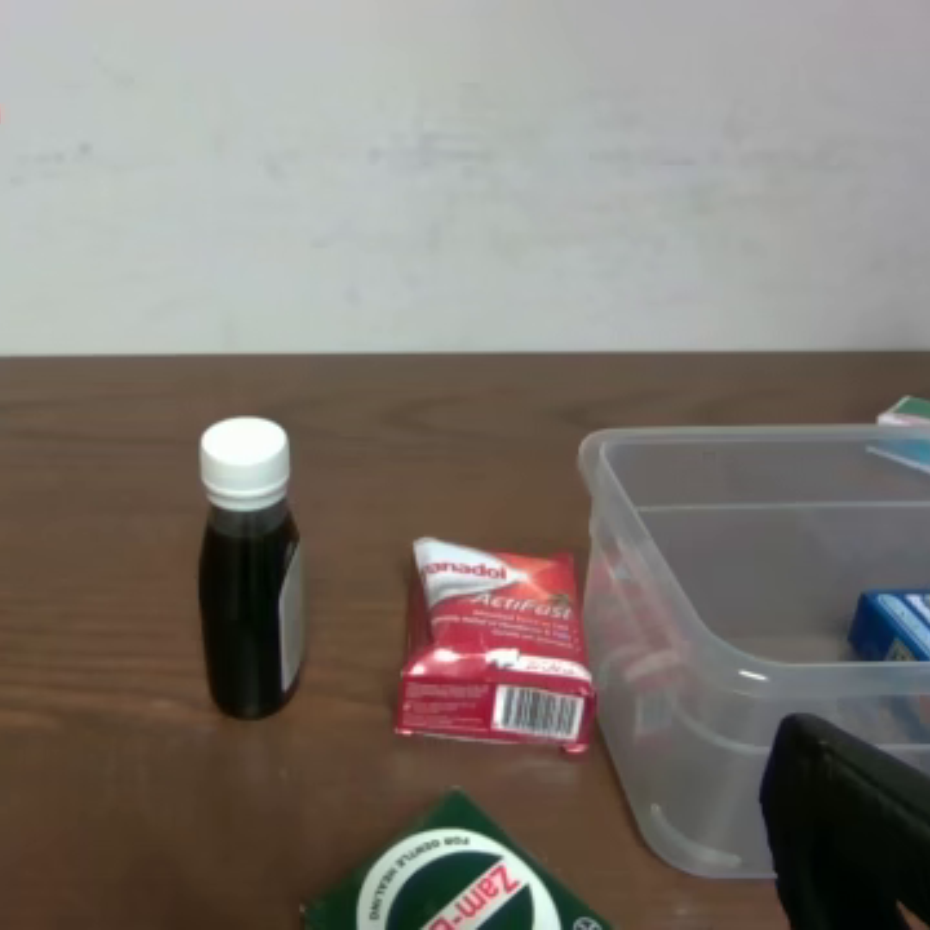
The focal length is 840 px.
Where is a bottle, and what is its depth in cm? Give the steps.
Pixel: (251, 603)
Edge pixels: (200, 567), (300, 567)
Span in the image = 300 − 200 = 100 px
Actual span ≈ 3.6 cm
Distance = focal length × actual span ÷ span in the image = 840 × 3.6 ÷ 100 = 30.2 cm
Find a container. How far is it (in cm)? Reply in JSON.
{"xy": [758, 520], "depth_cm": 31.4}
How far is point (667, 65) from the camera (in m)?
0.521
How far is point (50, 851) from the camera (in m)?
0.274
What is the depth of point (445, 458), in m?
0.492
